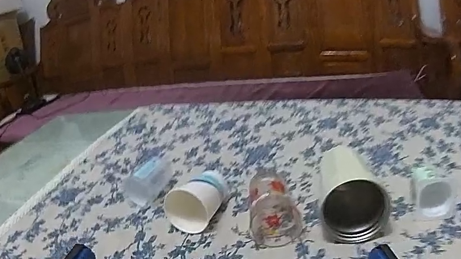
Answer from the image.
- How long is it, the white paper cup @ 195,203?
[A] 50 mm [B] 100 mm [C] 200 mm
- B
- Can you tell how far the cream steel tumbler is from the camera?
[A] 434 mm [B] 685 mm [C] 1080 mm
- A
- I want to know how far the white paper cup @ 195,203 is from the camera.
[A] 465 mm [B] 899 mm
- A
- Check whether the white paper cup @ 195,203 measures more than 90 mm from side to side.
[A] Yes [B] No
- B
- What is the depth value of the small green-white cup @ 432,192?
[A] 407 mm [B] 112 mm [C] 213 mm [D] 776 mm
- A
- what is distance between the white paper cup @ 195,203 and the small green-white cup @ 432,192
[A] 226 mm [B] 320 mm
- B
